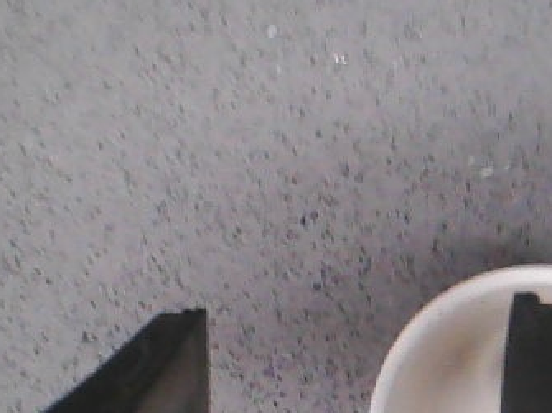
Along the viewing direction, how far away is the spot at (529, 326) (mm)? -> It's roughly 109 mm from the lens.
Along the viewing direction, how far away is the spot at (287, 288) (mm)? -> It's roughly 325 mm from the lens.
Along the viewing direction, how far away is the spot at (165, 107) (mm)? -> It's roughly 358 mm from the lens.
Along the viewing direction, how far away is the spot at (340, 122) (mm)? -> It's roughly 335 mm from the lens.
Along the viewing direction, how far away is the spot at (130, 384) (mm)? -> It's roughly 95 mm from the lens.
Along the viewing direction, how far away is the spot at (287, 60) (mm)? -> It's roughly 348 mm from the lens.
